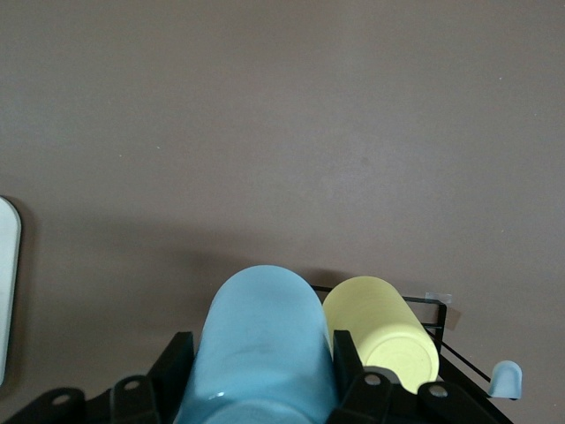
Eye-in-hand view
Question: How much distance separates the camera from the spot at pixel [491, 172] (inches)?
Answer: Looks like 15.2 in.

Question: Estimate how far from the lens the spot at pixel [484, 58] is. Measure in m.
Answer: Estimated at 0.376 m.

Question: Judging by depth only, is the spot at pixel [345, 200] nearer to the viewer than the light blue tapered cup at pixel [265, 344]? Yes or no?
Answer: No

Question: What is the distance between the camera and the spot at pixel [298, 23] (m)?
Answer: That's 0.358 m.

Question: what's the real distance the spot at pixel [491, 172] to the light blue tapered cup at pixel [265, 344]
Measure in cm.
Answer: About 36.2 cm, straight-line.

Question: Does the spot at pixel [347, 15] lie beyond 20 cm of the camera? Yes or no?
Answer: Yes

